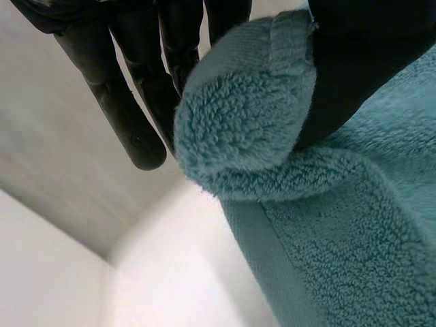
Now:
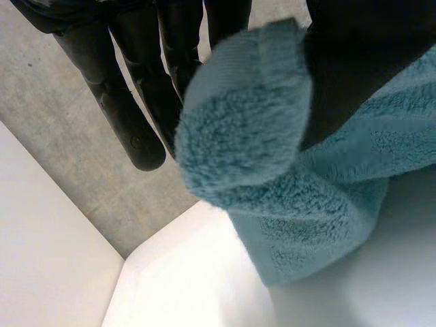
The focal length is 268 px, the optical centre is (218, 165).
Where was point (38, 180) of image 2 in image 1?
out of view
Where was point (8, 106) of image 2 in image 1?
out of view
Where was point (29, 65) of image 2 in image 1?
out of view
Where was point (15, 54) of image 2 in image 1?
out of view
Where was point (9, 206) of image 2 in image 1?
out of view
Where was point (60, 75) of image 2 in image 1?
out of view
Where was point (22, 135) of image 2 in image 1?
out of view
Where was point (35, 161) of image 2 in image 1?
out of view
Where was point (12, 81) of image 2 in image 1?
out of view
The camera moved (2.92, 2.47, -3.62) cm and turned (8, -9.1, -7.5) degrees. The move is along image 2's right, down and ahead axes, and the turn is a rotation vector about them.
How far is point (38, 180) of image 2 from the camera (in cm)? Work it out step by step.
Match in image 1: out of view, so can't triangulate
Depth ~ 55.8 cm
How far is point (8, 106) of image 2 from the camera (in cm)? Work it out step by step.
Match in image 1: out of view, so can't triangulate
Depth ~ 57.6 cm
